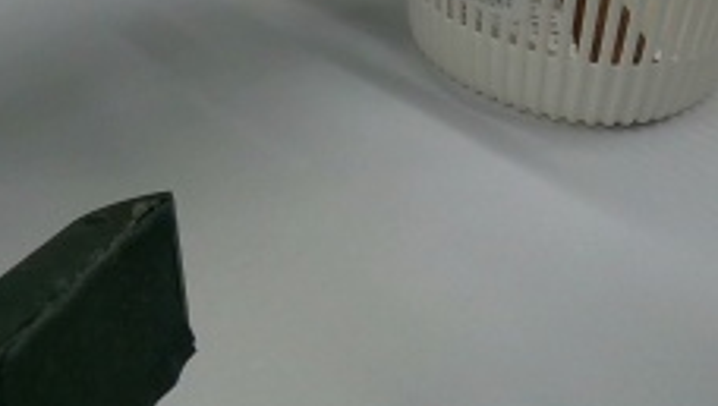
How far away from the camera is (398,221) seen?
0.234 m

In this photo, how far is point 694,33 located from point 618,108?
0.128 ft

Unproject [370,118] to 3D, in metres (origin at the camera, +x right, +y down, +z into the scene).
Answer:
(0.005, -0.035, 0.280)

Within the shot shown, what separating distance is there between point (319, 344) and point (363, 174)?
76 mm

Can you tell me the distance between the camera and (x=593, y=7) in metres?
0.229

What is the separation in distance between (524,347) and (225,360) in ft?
0.276

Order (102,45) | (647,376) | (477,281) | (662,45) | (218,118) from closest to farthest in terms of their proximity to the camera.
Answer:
(647,376) → (477,281) → (662,45) → (218,118) → (102,45)

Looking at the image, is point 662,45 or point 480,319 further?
point 662,45

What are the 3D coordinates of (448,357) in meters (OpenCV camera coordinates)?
(0.026, 0.043, 0.193)

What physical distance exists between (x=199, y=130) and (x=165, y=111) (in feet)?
0.072

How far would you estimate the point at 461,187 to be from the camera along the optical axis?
0.807 ft

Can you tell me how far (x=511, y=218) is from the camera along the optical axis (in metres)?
0.232

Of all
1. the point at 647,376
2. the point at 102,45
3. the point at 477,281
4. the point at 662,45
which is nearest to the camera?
the point at 647,376

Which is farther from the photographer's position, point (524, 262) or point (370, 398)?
point (524, 262)

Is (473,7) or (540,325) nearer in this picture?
(540,325)

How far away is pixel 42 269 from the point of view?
0.073 m

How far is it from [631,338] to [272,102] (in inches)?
6.81

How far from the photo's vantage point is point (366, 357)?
195 millimetres

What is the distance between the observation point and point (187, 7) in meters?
0.363

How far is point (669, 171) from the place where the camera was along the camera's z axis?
0.245m

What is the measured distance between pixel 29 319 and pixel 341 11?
308 millimetres

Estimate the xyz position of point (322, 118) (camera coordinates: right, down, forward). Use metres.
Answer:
(-0.014, -0.035, 0.282)

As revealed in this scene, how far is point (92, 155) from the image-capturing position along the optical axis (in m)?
0.272
